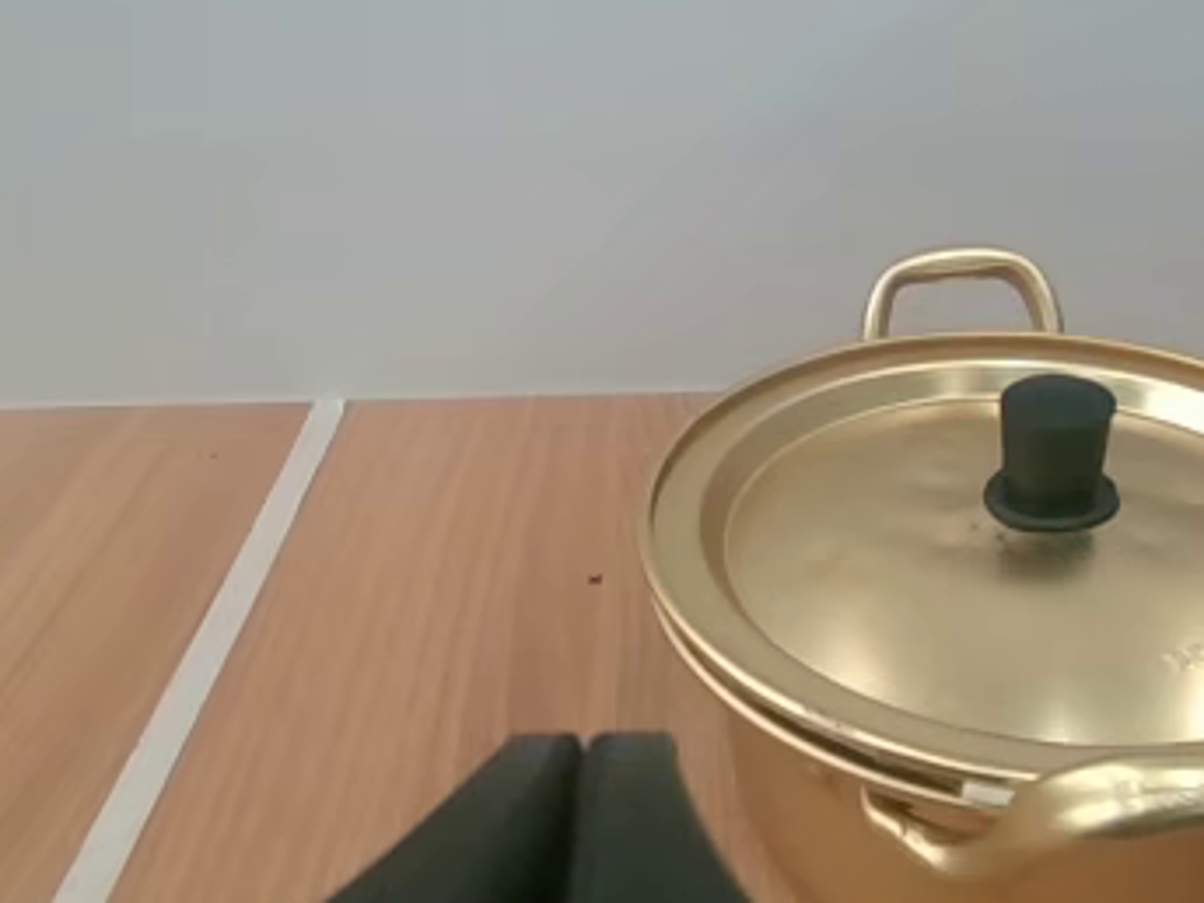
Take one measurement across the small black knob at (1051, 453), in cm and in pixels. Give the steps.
Actual span ≈ 3.1 cm
Edge pixels: (1051, 376), (1051, 530)
Span in the image = 530 - 376 = 154 px
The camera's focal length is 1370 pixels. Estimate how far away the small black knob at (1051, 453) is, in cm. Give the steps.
Distance from the camera = focal length × actual span / span in the image = 1370 × 3.1 / 154 = 27.6 cm
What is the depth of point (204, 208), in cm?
45.7
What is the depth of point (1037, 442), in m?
0.266
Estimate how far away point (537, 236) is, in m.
0.464
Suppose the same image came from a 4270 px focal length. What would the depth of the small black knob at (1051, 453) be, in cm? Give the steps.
Distance from the camera = focal length × actual span / span in the image = 4270 × 3.1 / 154 = 86.0 cm
